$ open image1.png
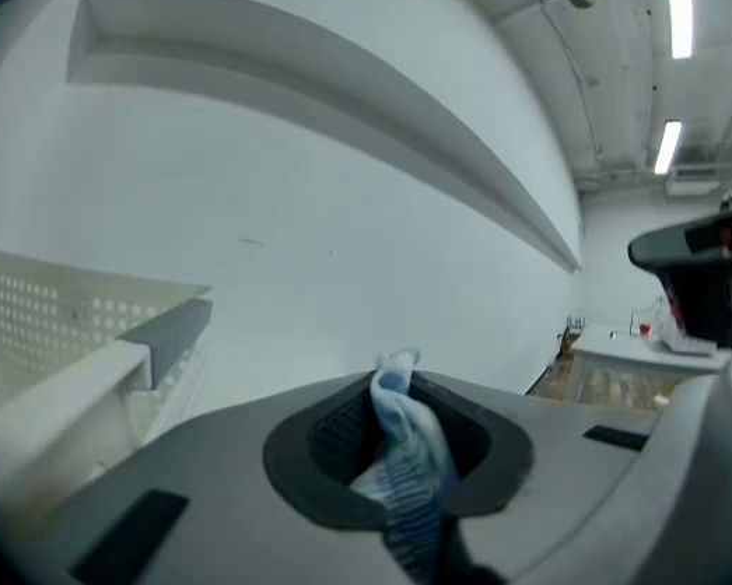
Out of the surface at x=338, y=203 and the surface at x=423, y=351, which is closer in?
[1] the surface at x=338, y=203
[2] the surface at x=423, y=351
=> 1
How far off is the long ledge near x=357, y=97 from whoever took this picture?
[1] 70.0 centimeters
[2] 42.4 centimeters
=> 2
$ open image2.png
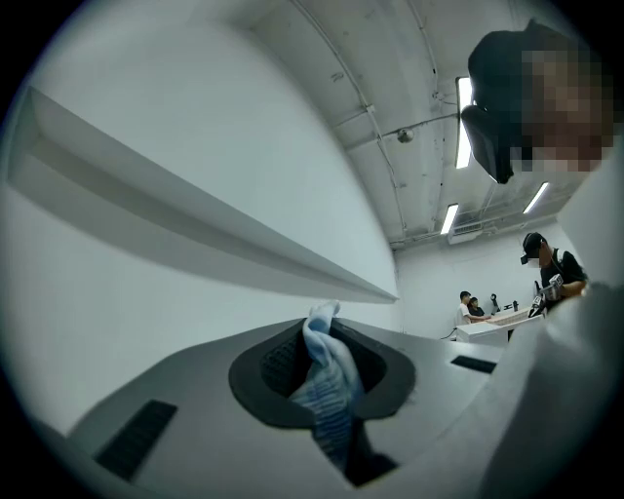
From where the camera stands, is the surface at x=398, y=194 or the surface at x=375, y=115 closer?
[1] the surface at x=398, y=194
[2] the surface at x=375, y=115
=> 2
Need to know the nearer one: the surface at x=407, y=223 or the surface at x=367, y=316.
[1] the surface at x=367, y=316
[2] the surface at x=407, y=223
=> 1
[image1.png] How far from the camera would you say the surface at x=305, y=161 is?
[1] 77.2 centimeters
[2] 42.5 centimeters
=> 2
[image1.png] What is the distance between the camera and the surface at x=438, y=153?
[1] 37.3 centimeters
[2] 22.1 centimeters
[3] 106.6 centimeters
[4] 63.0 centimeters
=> 4
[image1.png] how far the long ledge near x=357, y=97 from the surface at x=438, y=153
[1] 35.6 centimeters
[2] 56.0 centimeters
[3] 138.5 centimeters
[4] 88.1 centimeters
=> 1
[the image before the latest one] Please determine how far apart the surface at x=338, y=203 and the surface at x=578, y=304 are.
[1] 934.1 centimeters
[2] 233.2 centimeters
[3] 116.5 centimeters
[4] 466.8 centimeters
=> 4
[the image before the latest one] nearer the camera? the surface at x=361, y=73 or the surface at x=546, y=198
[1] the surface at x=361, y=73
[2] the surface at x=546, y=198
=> 1
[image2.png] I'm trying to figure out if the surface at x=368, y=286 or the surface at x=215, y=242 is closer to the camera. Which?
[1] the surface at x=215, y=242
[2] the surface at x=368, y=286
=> 1
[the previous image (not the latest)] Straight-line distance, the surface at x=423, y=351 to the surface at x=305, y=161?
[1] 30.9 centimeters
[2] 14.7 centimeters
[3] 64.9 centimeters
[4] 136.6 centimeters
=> 3
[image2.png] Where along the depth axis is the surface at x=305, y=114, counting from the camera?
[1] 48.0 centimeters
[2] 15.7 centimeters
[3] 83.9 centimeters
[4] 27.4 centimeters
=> 3
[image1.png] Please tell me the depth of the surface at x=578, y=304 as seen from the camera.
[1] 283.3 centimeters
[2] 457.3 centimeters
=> 1
